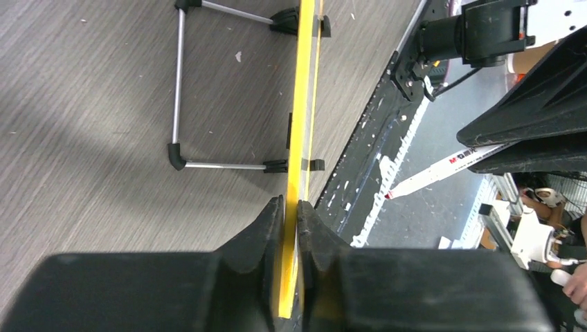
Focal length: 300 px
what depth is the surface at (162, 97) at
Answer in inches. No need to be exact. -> 10
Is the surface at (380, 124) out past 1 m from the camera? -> No.
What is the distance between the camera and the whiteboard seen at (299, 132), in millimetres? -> 137
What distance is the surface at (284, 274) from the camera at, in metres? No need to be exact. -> 0.14
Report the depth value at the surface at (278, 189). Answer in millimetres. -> 360
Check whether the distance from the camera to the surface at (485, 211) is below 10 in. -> No.
